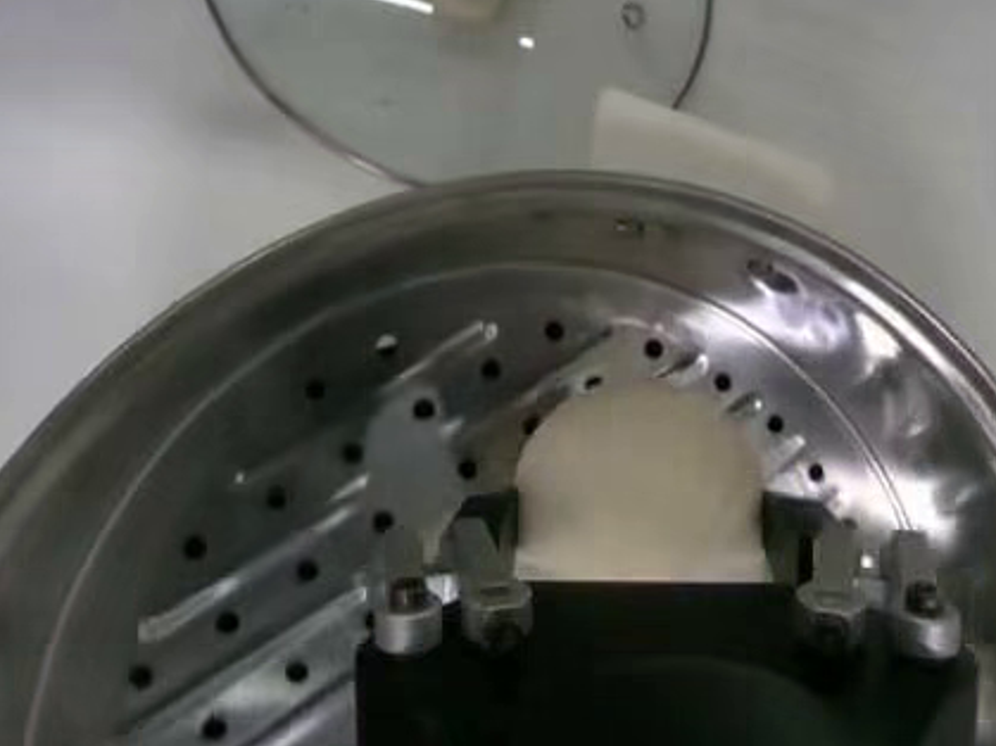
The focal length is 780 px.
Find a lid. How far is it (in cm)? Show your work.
Position in the image: (438, 13)
Opposite edges: (224, 33), (707, 33)
Span in pixels = 707 − 224 = 483 px
Actual span ≈ 25.8 cm
Depth = focal length × actual span / span in pixels = 780 × 25.8 / 483 = 41.7 cm
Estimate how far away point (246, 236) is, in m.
0.376
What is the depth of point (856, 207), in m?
0.467
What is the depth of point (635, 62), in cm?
43.4
